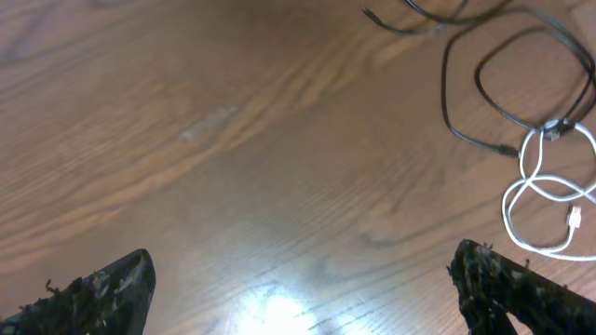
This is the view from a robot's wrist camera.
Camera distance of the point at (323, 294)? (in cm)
38.9 centimeters, roughly.

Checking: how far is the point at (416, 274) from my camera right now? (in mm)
393 millimeters, roughly.

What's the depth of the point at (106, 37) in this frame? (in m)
Approximately 0.395 meters.

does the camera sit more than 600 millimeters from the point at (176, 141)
No.

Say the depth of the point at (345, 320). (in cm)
I'd estimate 38.9 centimeters.

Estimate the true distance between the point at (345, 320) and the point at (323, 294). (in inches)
Roughly 1.7 inches.

